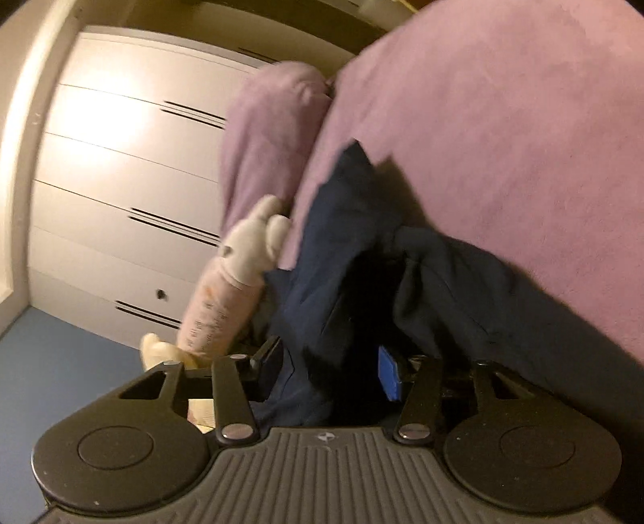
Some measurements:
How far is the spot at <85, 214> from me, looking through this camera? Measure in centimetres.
168.7 centimetres
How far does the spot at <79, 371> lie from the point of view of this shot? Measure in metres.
1.680 metres
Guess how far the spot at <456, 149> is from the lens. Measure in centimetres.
18.6 centimetres
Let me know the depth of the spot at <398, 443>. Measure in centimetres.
5.3 centimetres
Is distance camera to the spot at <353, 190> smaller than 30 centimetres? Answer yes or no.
Yes
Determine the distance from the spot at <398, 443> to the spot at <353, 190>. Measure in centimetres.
16.3 centimetres
